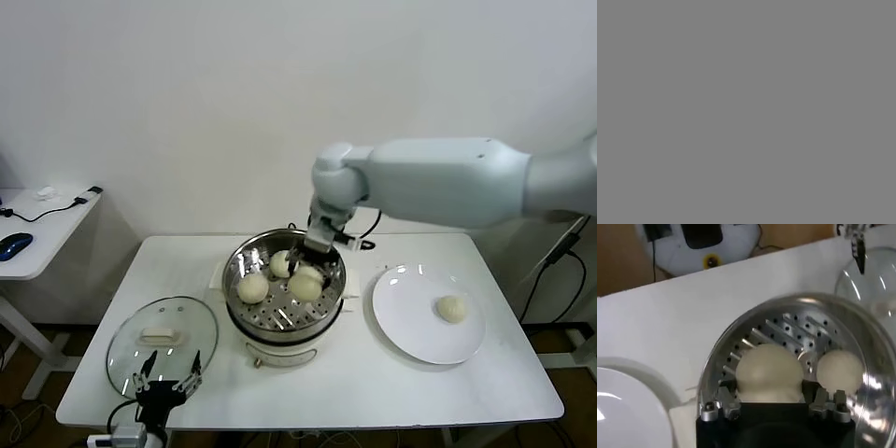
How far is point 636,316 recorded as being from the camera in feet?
1.44

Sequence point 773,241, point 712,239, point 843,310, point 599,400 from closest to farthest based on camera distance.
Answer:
point 843,310, point 599,400, point 712,239, point 773,241

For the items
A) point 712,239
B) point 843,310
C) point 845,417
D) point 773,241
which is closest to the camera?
point 845,417

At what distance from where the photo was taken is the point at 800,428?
0.13m

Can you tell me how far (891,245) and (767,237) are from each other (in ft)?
2.65

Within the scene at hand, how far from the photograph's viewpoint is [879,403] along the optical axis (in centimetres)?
31.0

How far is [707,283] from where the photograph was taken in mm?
454

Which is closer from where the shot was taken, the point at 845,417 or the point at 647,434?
the point at 845,417

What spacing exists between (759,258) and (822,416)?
40.4 centimetres

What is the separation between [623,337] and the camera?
437mm

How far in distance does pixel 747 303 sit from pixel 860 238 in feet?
0.82

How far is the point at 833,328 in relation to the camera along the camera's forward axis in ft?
1.10

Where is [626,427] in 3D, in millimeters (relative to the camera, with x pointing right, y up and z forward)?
(-254, -193, 439)

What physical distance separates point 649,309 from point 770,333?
0.909 feet

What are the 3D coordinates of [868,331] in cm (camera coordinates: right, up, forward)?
(18.9, 0.8, 30.0)

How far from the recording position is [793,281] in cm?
47.8

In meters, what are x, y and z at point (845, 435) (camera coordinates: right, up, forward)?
(0.065, -0.065, 0.127)

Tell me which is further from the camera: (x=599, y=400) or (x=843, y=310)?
(x=599, y=400)

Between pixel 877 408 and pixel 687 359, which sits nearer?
pixel 877 408

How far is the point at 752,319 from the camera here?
308 millimetres

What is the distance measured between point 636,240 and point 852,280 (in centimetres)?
117.2

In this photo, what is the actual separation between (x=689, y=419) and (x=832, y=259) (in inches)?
18.59

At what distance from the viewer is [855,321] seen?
308mm
